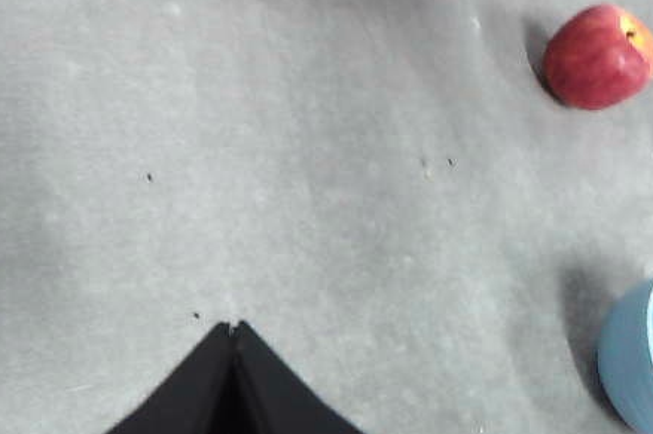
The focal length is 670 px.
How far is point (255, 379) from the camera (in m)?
0.104
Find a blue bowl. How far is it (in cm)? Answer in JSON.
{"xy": [647, 339], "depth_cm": 39.2}
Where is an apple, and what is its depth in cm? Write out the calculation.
Pixel: (601, 57)
Edges: (565, 25), (634, 94)
Apparent size = √((634 - 565)² + (94 - 25)²) = 98 px
Actual size ≈ 7.2 cm
Depth = focal length · actual size / apparent size = 670 · 7.2 / 98 = 49.2 cm
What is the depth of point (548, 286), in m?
0.455
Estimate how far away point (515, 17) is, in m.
0.541
